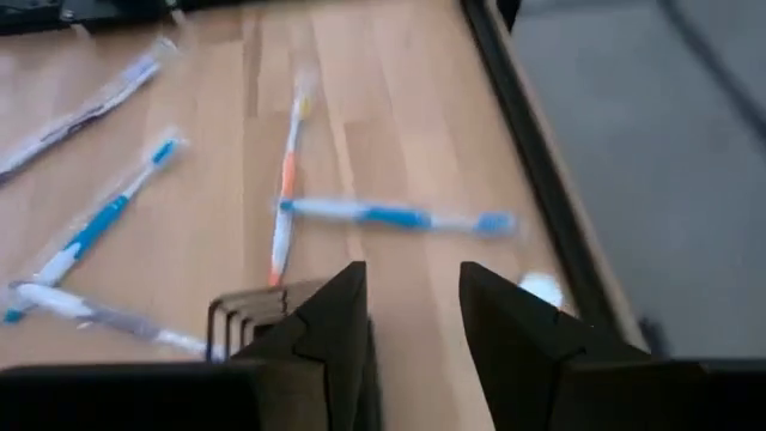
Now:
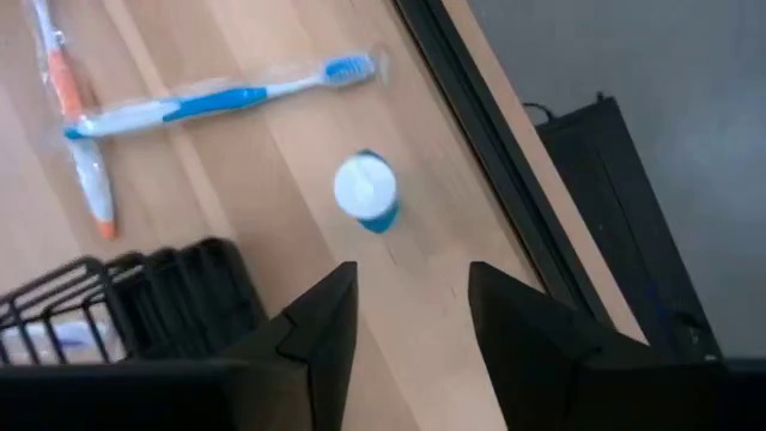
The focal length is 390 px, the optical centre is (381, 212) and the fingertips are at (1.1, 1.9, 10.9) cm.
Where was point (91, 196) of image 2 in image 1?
[275, 253]
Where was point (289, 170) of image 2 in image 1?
[430, 281]
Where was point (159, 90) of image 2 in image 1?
[350, 199]
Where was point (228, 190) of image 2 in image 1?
[377, 282]
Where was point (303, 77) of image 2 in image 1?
[459, 220]
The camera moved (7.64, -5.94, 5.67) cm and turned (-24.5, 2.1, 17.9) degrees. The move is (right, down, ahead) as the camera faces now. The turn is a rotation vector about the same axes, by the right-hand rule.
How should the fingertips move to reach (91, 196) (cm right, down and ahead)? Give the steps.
In image 1: (275, 253)
Lens distortion: small
Without the rotation = (275, 253) rotated by (24.5, -2.1, -17.9) degrees = (248, 119)
Disparity in x = 248 - 91 = 157 px
Pixels from centre = 248 - 381 = -133 px
Depth = (focal length * move right - pixels from centre * move ahead) / disparity = (390 * 7.64 - (-133) * 5.67) / 157 = (2979.6 - (-754.11)) / 157 = 3733.71 / 157 = 23.8 cm
Right of the camera: about -17.9 cm
Down from the camera: about -0.9 cm
Offset = (right, down, depth) - fingertips = (-17.9, -0.9, 23.8) - (1.1, 1.9, 10.9) = (-19.0, -2.8, 12.9) cm
Is that point where the fingertips would close? no
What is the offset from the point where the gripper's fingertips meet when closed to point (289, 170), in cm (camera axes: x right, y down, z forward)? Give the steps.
In image 1: (430, 281)
Lens distortion: small
Without the rotation = (430, 281) rotated by (24.5, -2.1, -17.9) degrees = (409, 97)
Disparity in x = 409 - 289 = 120 px
Pixels from centre = 409 - 381 = 28 px
Depth = (focal length * move right - pixels from centre * move ahead) / disparity = (390 * 7.64 - 28 * 5.67) / 120 = (2979.6 - 158.76) / 120 = 2820.84 / 120 = 23.5 cm
Right of the camera = (x - centre x) * depth / focal length = (289 - 381) * 23.5 / 390 = -5.5 cm
Down from the camera = (y - centre y) * depth / focal length = (170 - 212) * 23.5 / 390 = -2.5 cm
Offset = (right, down, depth) - fingertips = (-5.5, -2.5, 23.5) - (1.1, 1.9, 10.9) = (-6.6, -4.4, 12.6) cm
Is that point where the fingertips would close? no
